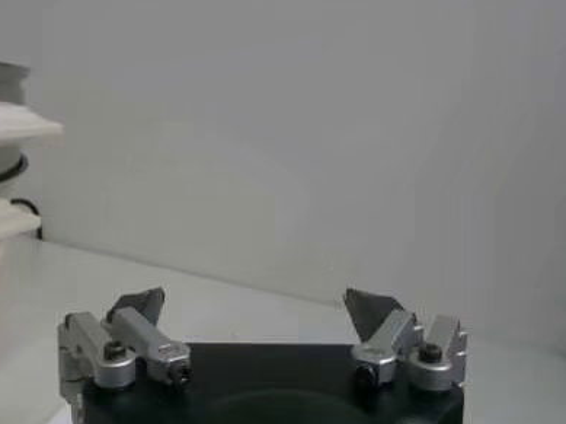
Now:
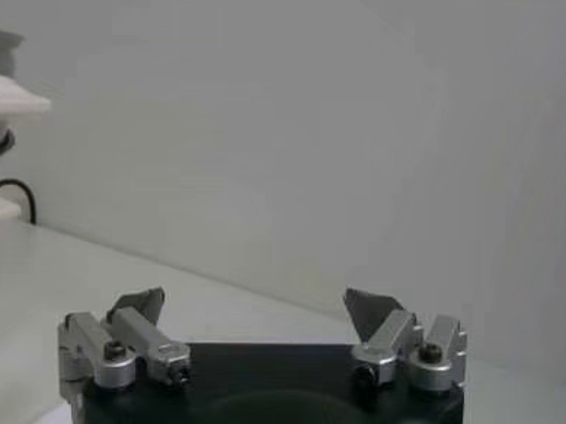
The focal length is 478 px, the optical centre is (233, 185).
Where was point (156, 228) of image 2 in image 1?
[157, 234]
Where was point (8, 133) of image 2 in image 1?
[21, 155]
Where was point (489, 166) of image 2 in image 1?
[460, 157]
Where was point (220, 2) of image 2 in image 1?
[204, 21]
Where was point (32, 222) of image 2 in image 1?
[39, 236]
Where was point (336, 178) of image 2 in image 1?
[322, 176]
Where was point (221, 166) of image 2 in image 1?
[215, 173]
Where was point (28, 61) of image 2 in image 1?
[34, 89]
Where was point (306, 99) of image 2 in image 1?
[289, 106]
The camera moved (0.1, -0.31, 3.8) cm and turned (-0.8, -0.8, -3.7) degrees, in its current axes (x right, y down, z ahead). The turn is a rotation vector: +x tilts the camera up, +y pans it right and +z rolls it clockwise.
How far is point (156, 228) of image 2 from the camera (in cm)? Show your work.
Same point in image 1: (157, 234)
Lens distortion: small
With the camera's turn undone = (157, 234) rotated by (0.8, 0.8, 3.7) degrees = (161, 222)
Disparity in y = 222 − 228 = -6 px, too small to triangulate
Depth ≈ 55.0 cm
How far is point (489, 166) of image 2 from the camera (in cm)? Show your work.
Same point in image 1: (460, 157)
Lens distortion: small
With the camera's turn undone = (460, 157) rotated by (0.8, 0.8, 3.7) degrees = (470, 165)
Disparity in x = 470 − 489 = -19 px
Pixels from centre = 470 − 233 = 237 px
Depth = (focal length × move right − pixels from centre × move ahead) / disparity = (478 × 0.1 − 237 × 3.8) / (-19) = (47.8 − 900.6) / (-19) = -852.8 / (-19) = 44.9 cm
